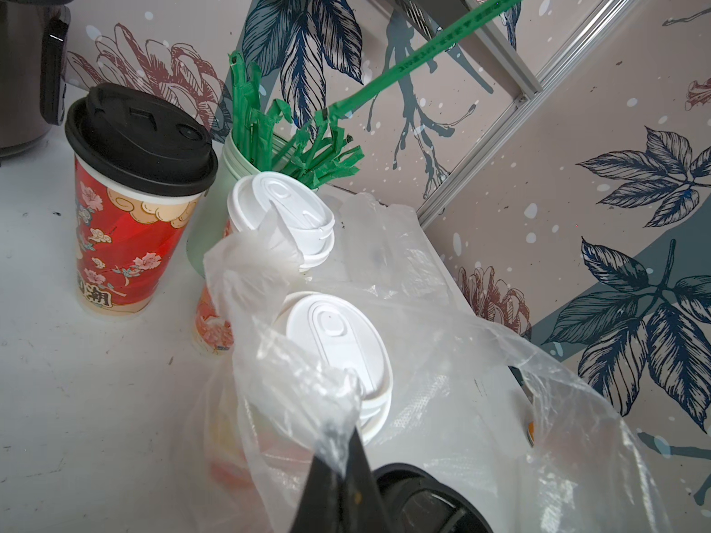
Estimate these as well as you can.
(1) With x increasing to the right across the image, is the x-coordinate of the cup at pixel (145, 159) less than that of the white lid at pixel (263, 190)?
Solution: yes
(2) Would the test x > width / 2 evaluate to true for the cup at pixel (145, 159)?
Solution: no
